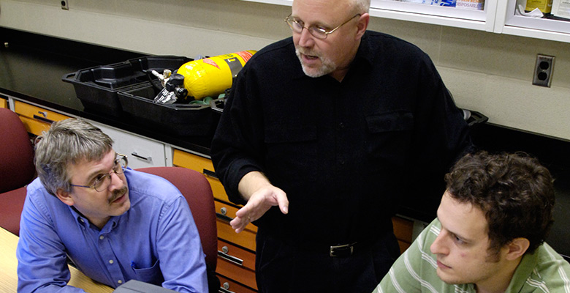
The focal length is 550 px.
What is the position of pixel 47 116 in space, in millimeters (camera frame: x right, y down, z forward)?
(-1231, -153, 2852)

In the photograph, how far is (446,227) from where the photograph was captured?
3.70 feet

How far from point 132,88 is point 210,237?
1034 mm

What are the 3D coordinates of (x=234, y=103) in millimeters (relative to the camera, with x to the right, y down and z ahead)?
(-145, -122, 1576)

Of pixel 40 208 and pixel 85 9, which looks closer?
pixel 40 208

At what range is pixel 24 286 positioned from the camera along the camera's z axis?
1.54 meters

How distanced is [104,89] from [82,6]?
120cm

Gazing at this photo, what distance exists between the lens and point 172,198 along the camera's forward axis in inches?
64.4

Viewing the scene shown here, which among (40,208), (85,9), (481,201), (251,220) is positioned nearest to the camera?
(481,201)

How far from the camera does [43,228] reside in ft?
5.26

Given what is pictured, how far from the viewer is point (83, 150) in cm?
150

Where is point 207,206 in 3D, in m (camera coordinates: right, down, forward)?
(-0.25, 0.20, 1.80)

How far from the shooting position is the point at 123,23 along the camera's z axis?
3.22 m

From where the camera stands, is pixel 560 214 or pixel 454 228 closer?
pixel 454 228

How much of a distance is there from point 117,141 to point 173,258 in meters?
1.17

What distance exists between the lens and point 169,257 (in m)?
1.59

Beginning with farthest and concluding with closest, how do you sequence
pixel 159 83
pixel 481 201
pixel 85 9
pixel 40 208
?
1. pixel 85 9
2. pixel 159 83
3. pixel 40 208
4. pixel 481 201

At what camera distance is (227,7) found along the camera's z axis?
2.73 meters

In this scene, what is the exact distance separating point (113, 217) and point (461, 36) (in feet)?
4.61

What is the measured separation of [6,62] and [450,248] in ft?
10.8

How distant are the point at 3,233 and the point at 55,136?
560 mm

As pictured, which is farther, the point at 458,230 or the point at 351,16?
the point at 351,16

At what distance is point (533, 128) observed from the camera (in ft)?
6.67
